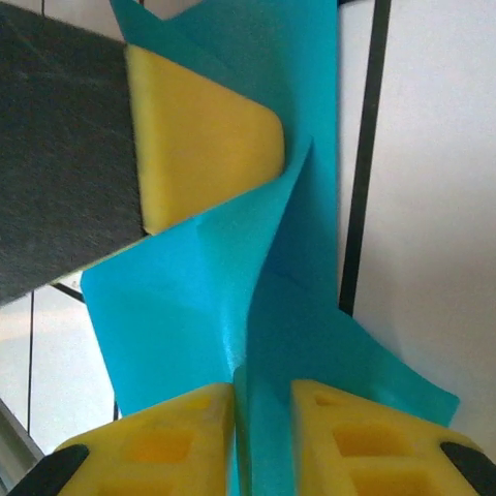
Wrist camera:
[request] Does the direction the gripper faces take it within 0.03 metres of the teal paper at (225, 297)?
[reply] Yes
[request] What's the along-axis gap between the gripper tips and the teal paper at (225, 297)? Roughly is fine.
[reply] 0.03 metres
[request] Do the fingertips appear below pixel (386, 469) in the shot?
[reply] No
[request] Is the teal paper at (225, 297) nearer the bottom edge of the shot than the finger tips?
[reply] No
